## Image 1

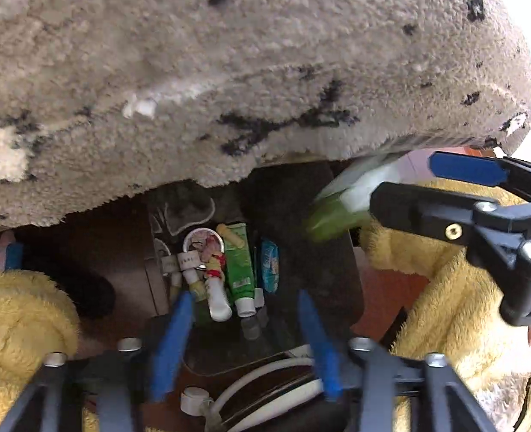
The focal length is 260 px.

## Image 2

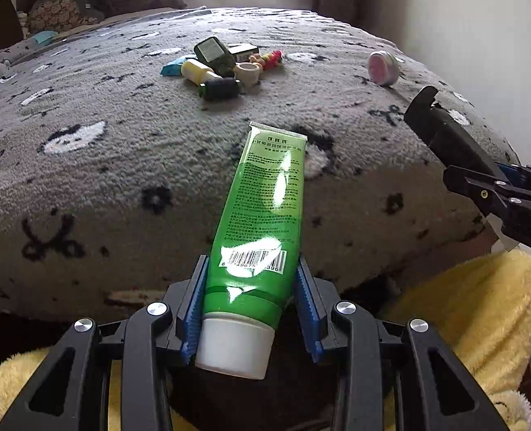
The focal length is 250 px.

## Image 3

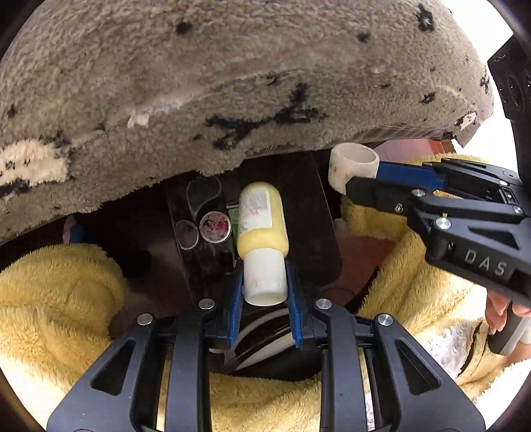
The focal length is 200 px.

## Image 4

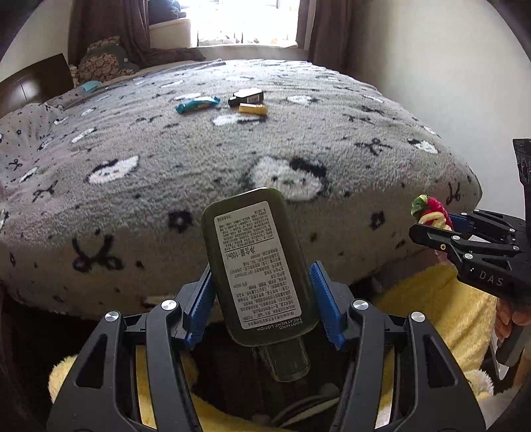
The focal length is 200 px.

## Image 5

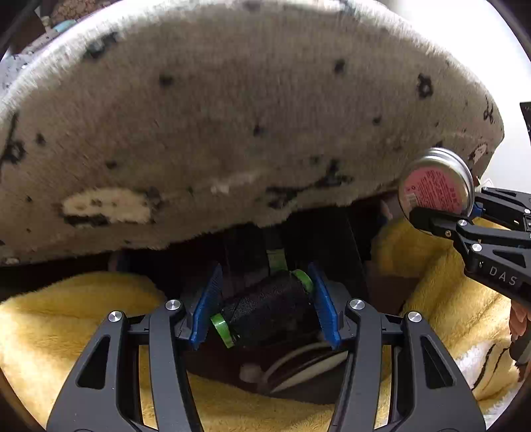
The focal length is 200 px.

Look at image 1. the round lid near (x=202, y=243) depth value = 42cm
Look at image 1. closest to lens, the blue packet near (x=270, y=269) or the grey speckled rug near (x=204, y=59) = The grey speckled rug
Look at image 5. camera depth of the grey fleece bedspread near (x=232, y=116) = 11cm
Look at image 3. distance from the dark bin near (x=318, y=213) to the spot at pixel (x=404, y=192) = 18cm
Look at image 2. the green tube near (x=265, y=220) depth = 12cm
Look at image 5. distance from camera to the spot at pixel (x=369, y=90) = 11cm
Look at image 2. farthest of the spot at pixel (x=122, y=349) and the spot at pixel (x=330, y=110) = The spot at pixel (x=330, y=110)
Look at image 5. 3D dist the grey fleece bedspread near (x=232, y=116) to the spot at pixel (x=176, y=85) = 4cm
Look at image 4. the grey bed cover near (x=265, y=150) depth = 27cm
